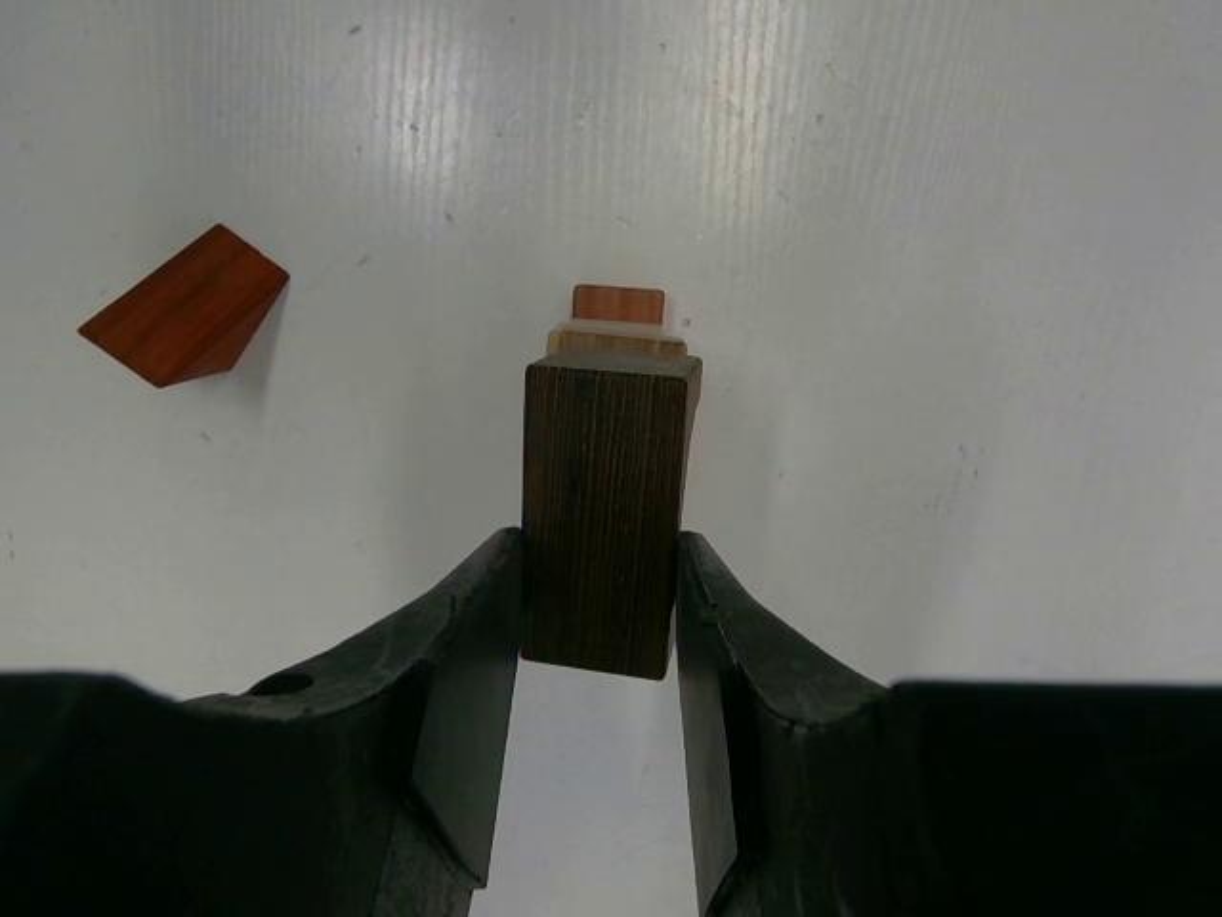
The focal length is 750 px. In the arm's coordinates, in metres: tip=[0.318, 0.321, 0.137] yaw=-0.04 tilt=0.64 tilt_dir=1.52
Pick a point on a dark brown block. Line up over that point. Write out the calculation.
Dark brown block: pixel (606, 512)
Going straight down, the gripper lands at: (599, 547)
Error right in the image ≈ 0.002 m
Error up in the image ≈ 0.009 m
Image right, in the arm's axes = (cos(yaw), sin(yaw)) = (cos(-0.04), sin(-0.04)) = (0.999, -0.040)
Image up, in the arm's axes = (-sin(yaw), cos(yaw)) = (0.040, 0.999)
Move = error right × image right + error up × image up = 0.002 × (0.999, -0.040) + 0.009 × (0.040, 0.999) = (0.002, 0.009) m
Target = tip + move = (0.318, 0.321) + (0.002, 0.009) = (0.320, 0.330) m
Distance to move = √(0.002² + 0.009²) = 0.009 m
Lined up before the move (within 0.02 m)? 0.009 < 0.02, so yes
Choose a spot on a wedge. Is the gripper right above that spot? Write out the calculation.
Wedge: pixel (184, 308)
Going straight down, the gripper lands at: (599, 547)
Error right in the image ≈ -0.135 m
Error up in the image ≈ 0.044 m
Image right, in the arm's axes = (cos(yaw), sin(yaw)) = (cos(-0.04), sin(-0.04)) = (0.999, -0.040)
Image up, in the arm's axes = (-sin(yaw), cos(yaw)) = (0.040, 0.999)
Move = error right × image right + error up × image up = -0.135 × (0.999, -0.040) + 0.044 × (0.040, 0.999) = (-0.133, 0.049) m
Target = tip + move = (0.318, 0.321) + (-0.133, 0.049) = (0.185, 0.370) m
Distance to move = √((-0.133)² + 0.049²) = 0.142 m
Lined up (within 0.02 m)? 0.142 ≥ 0.02, so no
